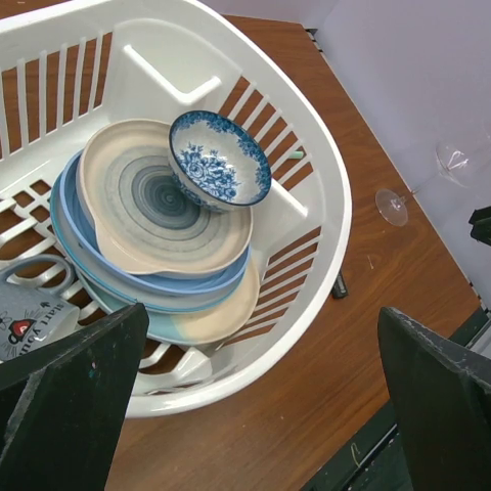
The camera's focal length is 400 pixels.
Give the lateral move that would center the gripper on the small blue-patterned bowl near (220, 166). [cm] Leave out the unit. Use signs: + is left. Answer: 6.2
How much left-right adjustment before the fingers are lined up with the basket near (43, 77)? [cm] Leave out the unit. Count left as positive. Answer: 20.2
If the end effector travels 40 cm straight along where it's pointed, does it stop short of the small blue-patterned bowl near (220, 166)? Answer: no
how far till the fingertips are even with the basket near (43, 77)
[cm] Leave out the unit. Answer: 26.7
